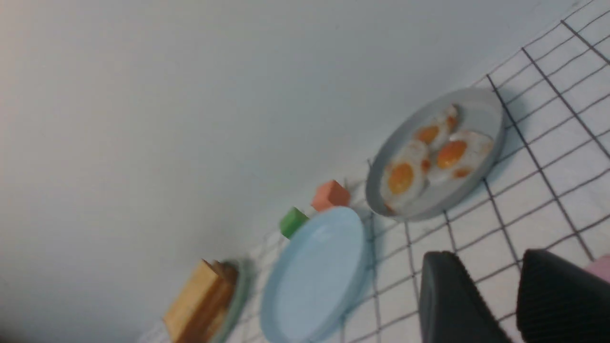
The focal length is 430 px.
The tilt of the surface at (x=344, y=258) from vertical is 89 degrees.
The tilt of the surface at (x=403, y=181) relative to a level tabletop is 18 degrees.
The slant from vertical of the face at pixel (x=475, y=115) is 81 degrees.
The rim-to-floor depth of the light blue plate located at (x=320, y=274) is 0.016 meters.
